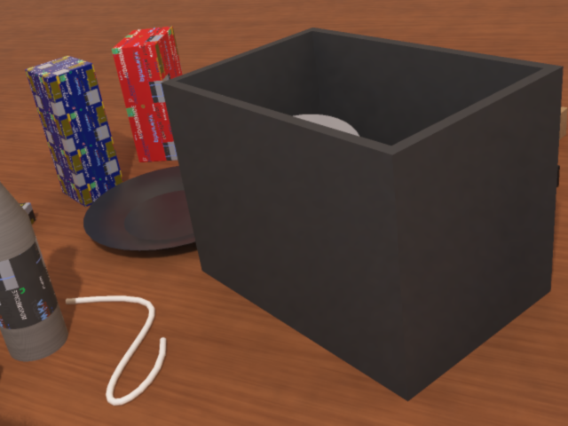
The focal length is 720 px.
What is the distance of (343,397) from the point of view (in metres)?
0.602

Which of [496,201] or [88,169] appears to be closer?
[496,201]

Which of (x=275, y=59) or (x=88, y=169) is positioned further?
(x=88, y=169)

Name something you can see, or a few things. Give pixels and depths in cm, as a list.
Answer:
- box [75,127]: 93.8 cm
- bottle [5,253]: 64.0 cm

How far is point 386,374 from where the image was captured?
0.597m

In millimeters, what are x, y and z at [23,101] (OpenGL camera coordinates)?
(-534, 229, -1457)

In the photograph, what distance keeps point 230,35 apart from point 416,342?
4.123 feet

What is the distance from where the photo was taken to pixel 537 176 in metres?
0.613

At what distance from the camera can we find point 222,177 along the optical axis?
679 mm

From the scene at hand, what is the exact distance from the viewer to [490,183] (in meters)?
0.571

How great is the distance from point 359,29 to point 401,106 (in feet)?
2.969

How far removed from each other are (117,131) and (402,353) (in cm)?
80.1

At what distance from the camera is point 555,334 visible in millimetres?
639

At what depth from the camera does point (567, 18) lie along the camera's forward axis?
145.0 cm

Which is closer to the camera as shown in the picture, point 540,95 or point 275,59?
point 540,95

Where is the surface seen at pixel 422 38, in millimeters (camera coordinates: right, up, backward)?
(279, 351, -1463)

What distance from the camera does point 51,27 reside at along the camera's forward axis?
2055 mm

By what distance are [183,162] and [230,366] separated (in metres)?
0.212
